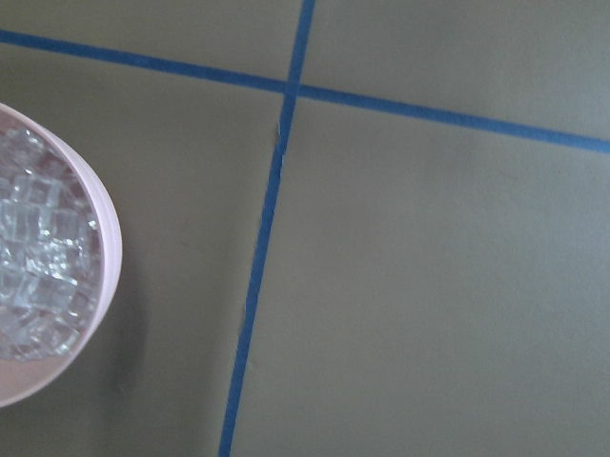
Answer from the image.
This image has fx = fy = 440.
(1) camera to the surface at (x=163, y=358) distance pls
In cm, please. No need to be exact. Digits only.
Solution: 37
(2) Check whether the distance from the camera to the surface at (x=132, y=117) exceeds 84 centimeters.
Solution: No
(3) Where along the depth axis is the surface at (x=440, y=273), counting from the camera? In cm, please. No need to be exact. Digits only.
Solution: 36
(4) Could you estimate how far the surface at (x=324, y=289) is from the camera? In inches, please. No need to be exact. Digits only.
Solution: 14
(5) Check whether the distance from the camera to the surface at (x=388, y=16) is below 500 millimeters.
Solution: Yes
